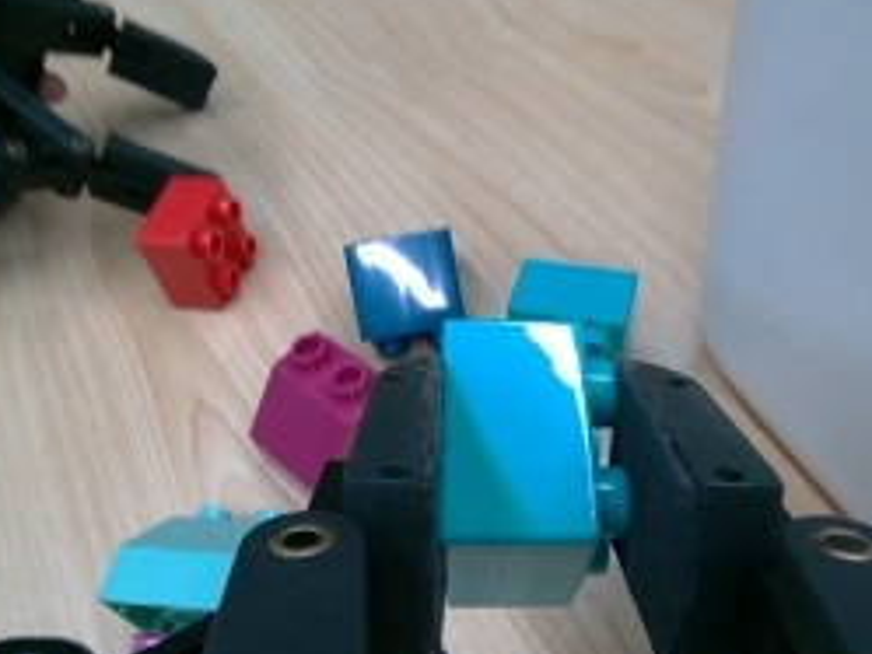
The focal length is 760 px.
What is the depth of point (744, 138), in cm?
15.1
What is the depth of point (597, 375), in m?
0.11
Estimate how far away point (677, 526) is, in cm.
7.9
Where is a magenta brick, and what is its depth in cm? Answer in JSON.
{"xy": [316, 389], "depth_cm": 19.6}
